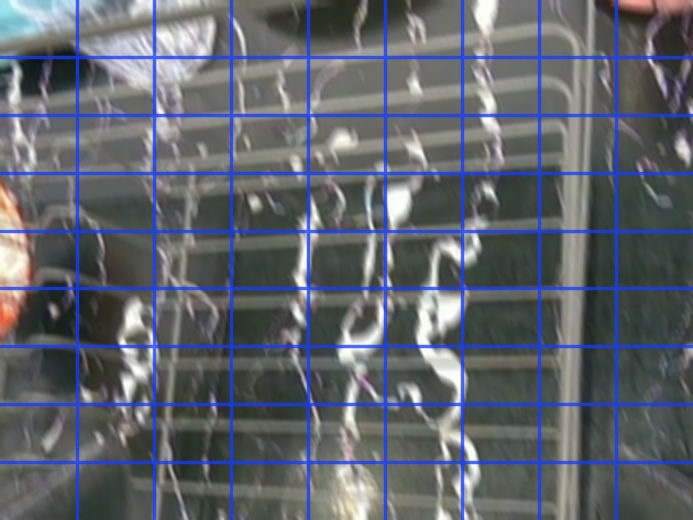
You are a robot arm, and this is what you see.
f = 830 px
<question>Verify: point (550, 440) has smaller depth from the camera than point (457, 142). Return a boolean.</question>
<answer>True</answer>
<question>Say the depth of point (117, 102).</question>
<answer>50.4 centimeters</answer>
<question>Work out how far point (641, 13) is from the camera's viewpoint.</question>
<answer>39.9 centimeters</answer>
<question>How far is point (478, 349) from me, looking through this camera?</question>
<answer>38.0 centimeters</answer>
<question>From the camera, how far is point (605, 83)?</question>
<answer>39.5 centimeters</answer>
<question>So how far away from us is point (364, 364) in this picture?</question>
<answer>39.4 centimeters</answer>
